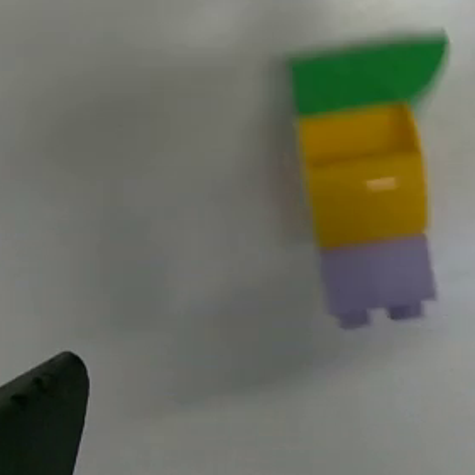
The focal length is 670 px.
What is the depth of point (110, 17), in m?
0.219
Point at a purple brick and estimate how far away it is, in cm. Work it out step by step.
Pixel: (381, 272)
Edge pixels: (326, 290), (431, 274)
Apparent span = √((431 − 326)² + (290 − 274)²) = 106 px
True span ≈ 3.1 cm
Depth = focal length × true span ÷ apparent span = 670 × 3.1 ÷ 106 = 19.6 cm
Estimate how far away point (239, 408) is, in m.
0.274
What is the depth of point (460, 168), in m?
0.241
